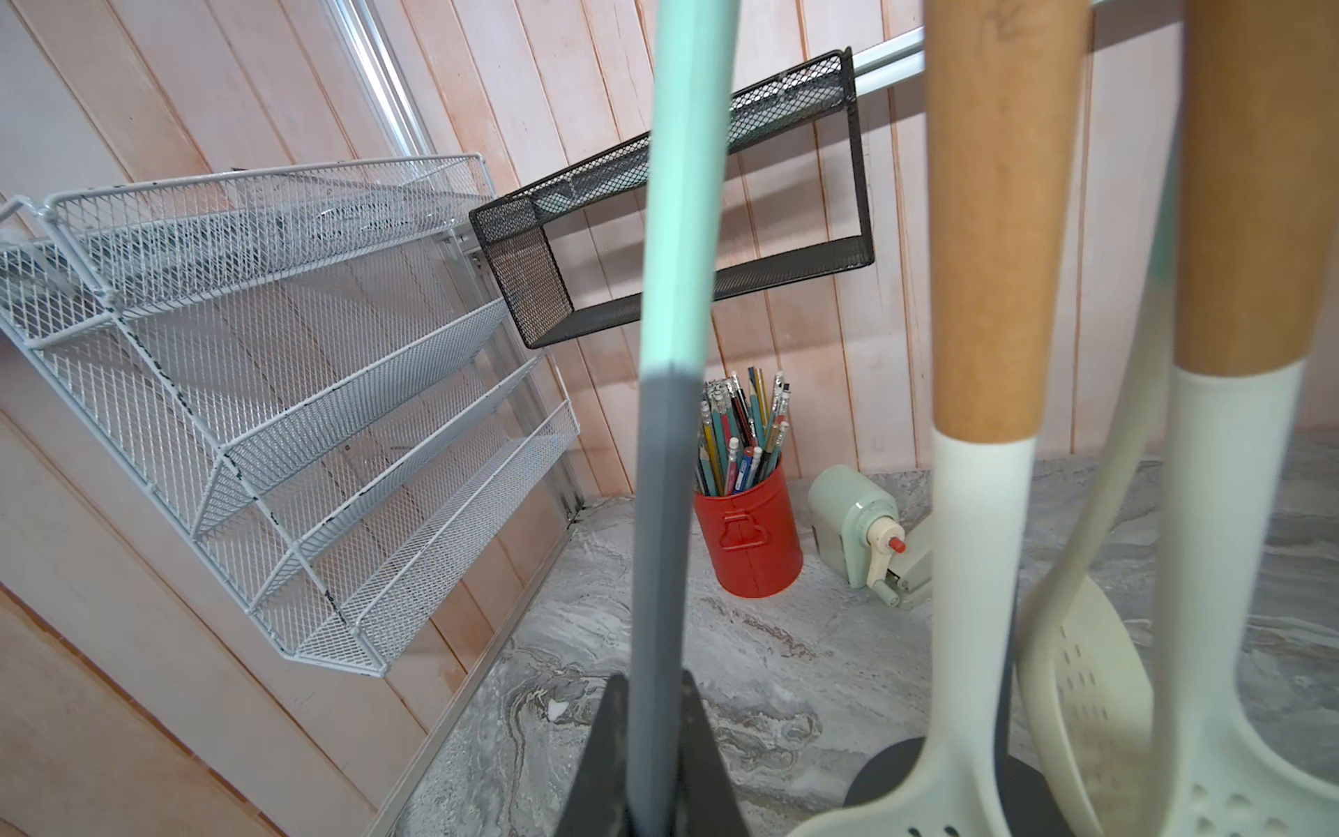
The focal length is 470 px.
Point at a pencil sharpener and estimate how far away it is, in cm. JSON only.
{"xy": [867, 547], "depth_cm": 38.7}
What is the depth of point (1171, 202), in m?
0.08
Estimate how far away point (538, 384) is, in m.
0.64
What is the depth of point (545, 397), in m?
0.64
